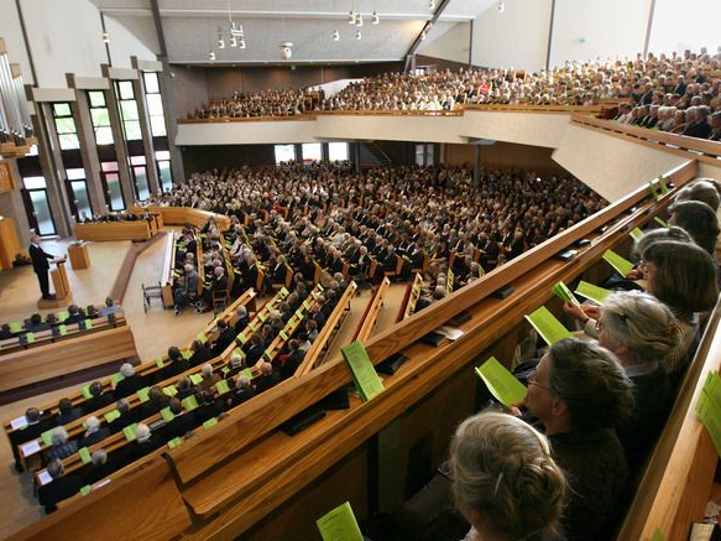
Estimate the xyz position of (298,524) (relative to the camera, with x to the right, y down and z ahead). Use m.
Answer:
(-0.18, 0.76, 1.39)

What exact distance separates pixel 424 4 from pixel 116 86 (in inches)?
453

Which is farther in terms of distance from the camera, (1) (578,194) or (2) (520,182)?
(2) (520,182)

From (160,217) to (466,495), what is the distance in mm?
14262

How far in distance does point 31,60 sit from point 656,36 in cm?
1878

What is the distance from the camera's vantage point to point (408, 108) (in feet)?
50.3

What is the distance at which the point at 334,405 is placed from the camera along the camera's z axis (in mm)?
1500

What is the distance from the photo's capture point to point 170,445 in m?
4.20

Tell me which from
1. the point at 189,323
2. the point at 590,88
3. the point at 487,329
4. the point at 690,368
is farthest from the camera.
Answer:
the point at 590,88

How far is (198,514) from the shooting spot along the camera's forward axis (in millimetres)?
1148

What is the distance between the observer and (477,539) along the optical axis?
39.2 inches

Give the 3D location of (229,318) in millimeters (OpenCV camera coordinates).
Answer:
(-2020, 743, 7190)

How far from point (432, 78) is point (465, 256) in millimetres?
11935

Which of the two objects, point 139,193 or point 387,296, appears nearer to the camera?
point 387,296

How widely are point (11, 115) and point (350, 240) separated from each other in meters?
7.10

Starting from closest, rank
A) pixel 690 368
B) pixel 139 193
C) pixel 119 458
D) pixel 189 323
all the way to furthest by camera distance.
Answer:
1. pixel 690 368
2. pixel 119 458
3. pixel 189 323
4. pixel 139 193

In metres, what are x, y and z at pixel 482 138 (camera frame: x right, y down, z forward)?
(3.26, -3.53, 12.47)

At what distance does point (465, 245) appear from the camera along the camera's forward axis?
8787mm

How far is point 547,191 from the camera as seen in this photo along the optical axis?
37.2 ft

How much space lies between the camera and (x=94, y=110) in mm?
15464

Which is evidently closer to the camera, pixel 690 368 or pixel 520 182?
pixel 690 368

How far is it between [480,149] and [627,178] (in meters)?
9.03

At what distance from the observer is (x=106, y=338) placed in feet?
21.5
